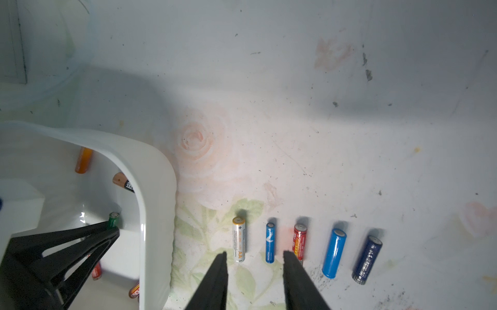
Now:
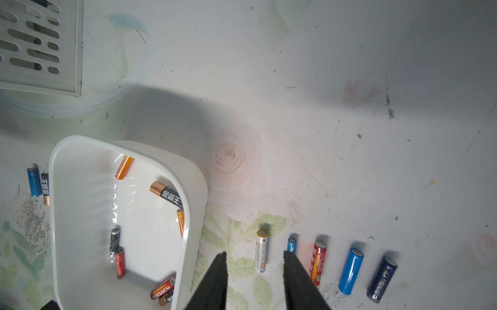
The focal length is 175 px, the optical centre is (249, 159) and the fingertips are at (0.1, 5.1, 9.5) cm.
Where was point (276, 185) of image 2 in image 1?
[249, 167]
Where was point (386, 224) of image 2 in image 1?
[369, 200]
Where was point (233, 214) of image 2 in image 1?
[207, 202]
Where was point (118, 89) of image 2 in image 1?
[66, 71]
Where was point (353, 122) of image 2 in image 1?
[327, 88]
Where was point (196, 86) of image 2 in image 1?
[151, 61]
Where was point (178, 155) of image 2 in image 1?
[141, 142]
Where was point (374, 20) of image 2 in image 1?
out of view
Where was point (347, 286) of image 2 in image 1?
[331, 269]
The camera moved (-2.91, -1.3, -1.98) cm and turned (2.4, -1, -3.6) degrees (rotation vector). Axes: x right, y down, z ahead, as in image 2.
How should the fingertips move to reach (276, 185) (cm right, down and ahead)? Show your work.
Same point in image 1: (249, 167)
Lens distortion: small
Without the rotation = (249, 167) rotated by (-2.4, 1, 3.6) degrees = (251, 174)
Parallax in x = 251 − 276 = -25 px
Pixels from centre = 251 − 249 = 2 px
Depth = (focal length × move right − pixels from centre × move ahead) ÷ parallax = (175 × (-2.91) − 2 × (-1.98)) ÷ (-25) = (-509.25 − (-3.96)) ÷ (-25) = -505.29 ÷ (-25) = 20.2 cm
Right of the camera ≈ 3.0 cm
Down from the camera ≈ 2.8 cm
Offset = (right, down, depth) − fingertips = (3.0, 2.8, 20.2) − (0.1, 5.1, 9.5) = (2.9, -2.3, 10.7) cm
Is that point where the fingertips would close? no
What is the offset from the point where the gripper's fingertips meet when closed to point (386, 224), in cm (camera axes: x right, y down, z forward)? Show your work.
Same point in image 1: (369, 200)
Lens distortion: small
Without the rotation = (369, 200) rotated by (-2.4, 1, 3.6) degrees = (372, 216)
Parallax in x = 372 − 386 = -14 px
Pixels from centre = 372 − 249 = 123 px
Depth = (focal length × move right − pixels from centre × move ahead) ÷ parallax = (175 × (-2.91) − 123 × (-1.98)) ÷ (-14) = (-509.25 − (-243.54)) ÷ (-14) = -265.71 ÷ (-14) = 19.0 cm
Right of the camera ≈ 14.9 cm
Down from the camera ≈ 6.6 cm
Offset = (right, down, depth) − fingertips = (14.9, 6.6, 19.0) − (0.1, 5.1, 9.5) = (14.8, 1.5, 9.5) cm
Is that point where the fingertips would close? no
